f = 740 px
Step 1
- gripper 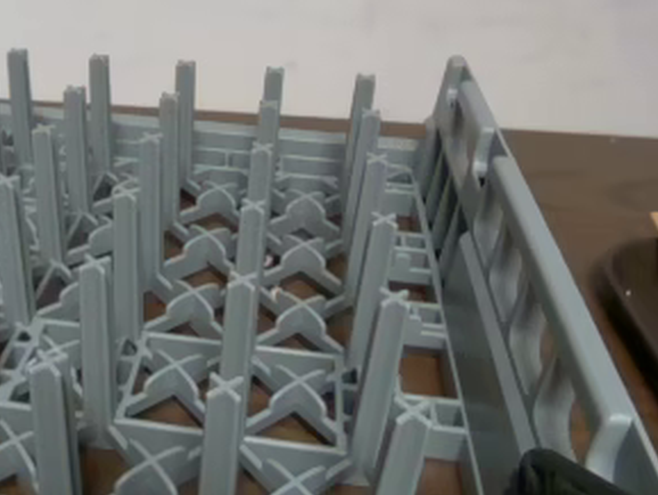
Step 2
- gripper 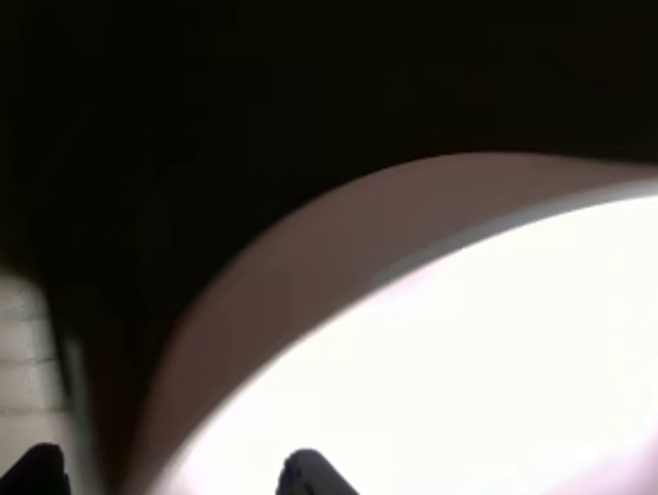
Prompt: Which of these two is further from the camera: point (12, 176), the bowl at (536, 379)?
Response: bowl at (536, 379)

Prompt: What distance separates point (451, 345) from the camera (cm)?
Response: 13.3

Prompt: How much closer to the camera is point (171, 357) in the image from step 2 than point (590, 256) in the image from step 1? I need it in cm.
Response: 36.4

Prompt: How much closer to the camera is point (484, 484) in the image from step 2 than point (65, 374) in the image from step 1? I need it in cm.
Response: 6.0

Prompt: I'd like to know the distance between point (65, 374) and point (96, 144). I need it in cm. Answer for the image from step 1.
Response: 27.2

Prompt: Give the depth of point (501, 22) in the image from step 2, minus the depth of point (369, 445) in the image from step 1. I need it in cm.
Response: -18.1

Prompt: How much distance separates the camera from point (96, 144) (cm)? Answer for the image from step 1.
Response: 45.2

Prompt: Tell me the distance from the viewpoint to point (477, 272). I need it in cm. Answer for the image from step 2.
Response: 12.8

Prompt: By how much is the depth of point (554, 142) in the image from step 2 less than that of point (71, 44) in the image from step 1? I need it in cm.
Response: 43.8

